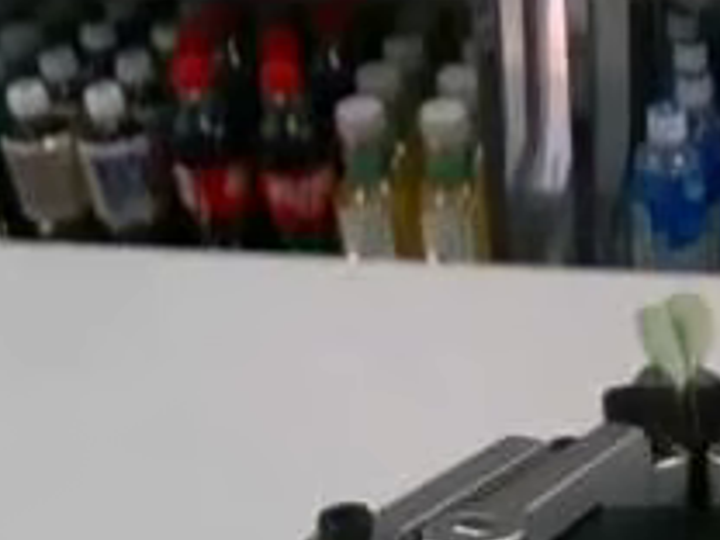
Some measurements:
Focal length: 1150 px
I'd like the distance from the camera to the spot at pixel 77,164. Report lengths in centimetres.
106.0 cm.
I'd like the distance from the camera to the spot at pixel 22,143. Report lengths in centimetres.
105.2 cm.
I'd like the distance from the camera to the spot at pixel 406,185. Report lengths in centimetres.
98.7 cm.
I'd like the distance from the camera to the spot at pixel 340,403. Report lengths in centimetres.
32.3 cm.
